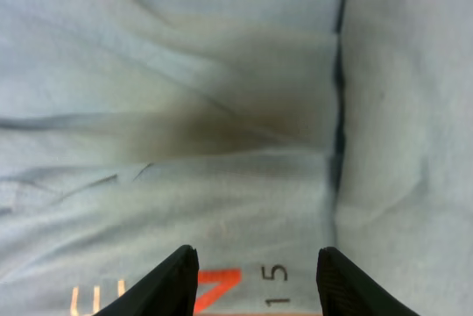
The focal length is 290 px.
Operator: Is the target, the cloth at (x=437, y=219), left or right of where the fingers are?
[1] right [2] left
Robot: 1
Operator: What is the depth value of the cloth at (x=437, y=219)?
[1] 73 millimetres [2] 152 millimetres [3] 35 millimetres [4] 17 millimetres
Robot: 2
